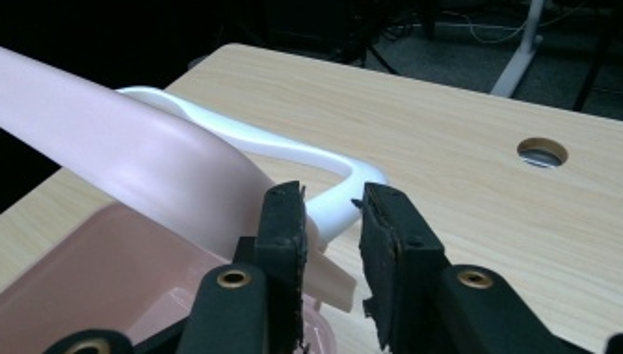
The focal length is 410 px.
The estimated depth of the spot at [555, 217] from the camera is 39 centimetres.
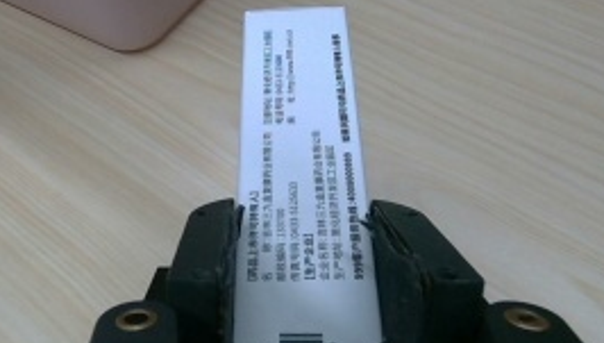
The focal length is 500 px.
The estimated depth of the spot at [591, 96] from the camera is 25 centimetres.
